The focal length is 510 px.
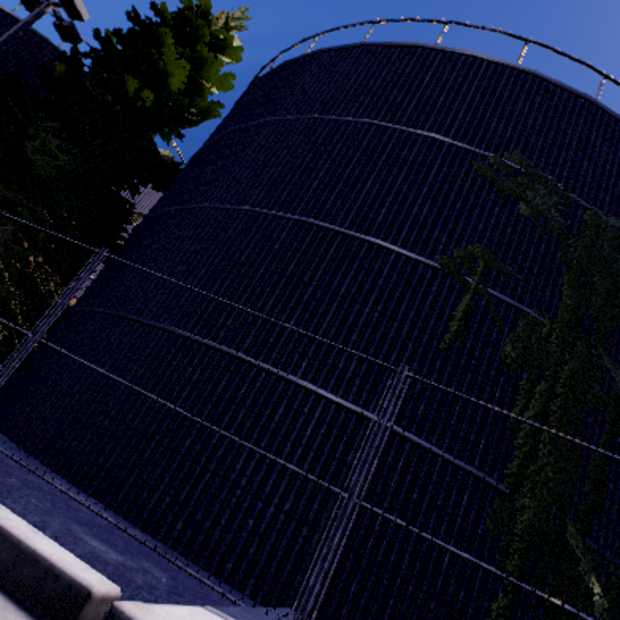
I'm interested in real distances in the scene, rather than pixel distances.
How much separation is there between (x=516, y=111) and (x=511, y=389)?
6.42 m

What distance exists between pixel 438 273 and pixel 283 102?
22.3 feet

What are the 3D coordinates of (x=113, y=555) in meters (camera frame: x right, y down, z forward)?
(-1.82, 2.24, 4.95)

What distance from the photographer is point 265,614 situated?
17.6 ft

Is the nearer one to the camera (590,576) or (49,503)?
(49,503)

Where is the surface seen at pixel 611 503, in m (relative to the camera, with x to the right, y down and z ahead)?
(5.10, 3.21, 8.96)

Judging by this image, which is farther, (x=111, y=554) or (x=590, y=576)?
(x=590, y=576)

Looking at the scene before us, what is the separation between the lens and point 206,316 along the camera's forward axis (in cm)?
954

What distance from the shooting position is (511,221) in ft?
32.9

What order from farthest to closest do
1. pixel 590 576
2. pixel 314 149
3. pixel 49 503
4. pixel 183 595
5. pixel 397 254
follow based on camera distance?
pixel 314 149 > pixel 397 254 > pixel 590 576 > pixel 49 503 > pixel 183 595

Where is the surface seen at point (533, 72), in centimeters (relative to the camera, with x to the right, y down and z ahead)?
(536, -573, 1163)

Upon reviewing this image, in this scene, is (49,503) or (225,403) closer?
(49,503)

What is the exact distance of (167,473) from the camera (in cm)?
813

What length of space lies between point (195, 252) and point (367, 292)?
12.7 ft

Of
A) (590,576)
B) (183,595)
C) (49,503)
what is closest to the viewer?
(183,595)

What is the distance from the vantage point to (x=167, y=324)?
9735mm

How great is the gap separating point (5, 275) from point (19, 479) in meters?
8.63

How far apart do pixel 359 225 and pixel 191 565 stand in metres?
6.30

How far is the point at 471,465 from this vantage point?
324 inches

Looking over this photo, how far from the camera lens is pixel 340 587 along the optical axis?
290 inches

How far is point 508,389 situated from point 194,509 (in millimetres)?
5397

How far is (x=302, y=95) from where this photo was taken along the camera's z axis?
1280 centimetres

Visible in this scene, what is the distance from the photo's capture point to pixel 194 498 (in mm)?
7895
